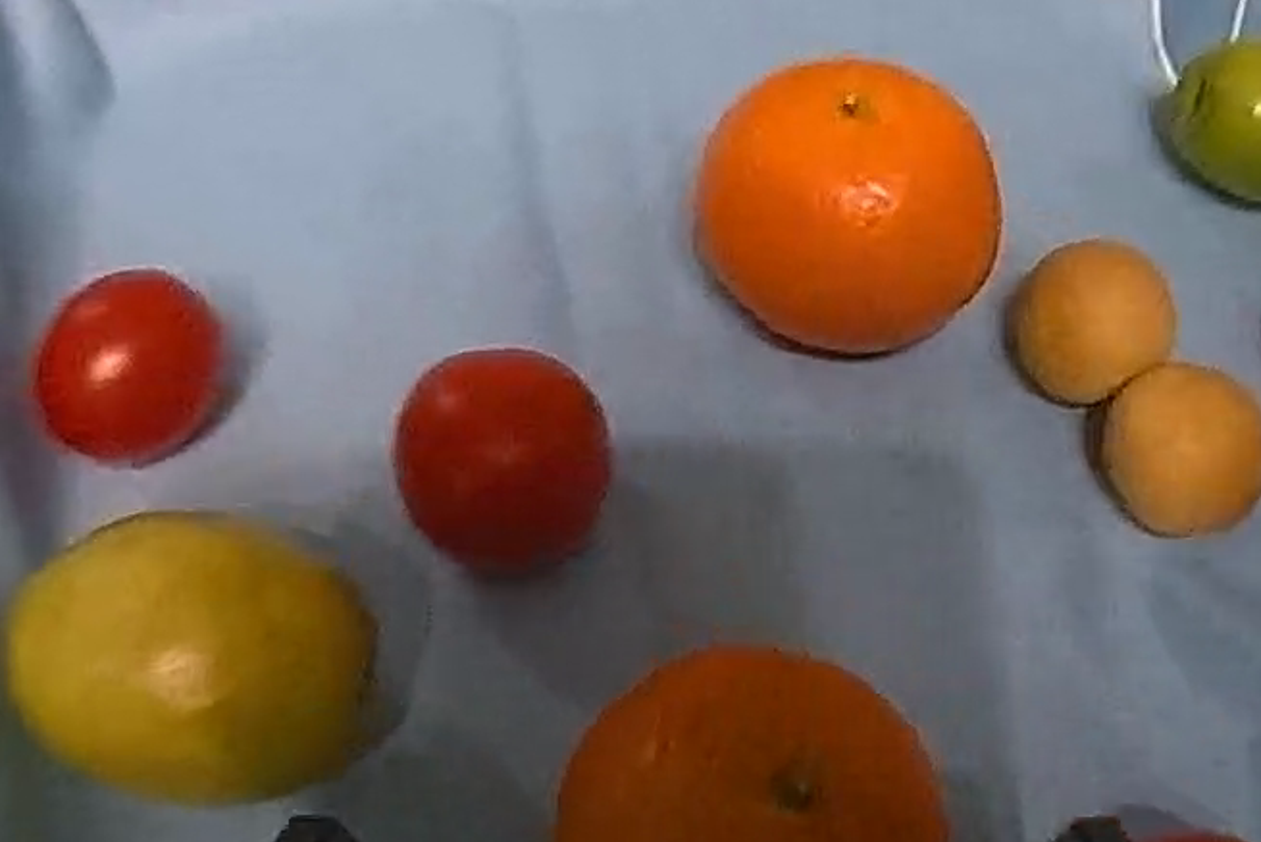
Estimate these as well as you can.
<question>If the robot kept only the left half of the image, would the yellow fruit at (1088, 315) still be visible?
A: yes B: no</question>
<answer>B</answer>
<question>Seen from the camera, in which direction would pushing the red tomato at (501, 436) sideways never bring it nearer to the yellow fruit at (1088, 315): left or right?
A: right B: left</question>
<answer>B</answer>
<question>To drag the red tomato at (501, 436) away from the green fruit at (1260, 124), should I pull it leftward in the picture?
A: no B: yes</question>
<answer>B</answer>
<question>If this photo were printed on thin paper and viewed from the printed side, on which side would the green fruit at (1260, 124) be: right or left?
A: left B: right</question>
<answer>B</answer>
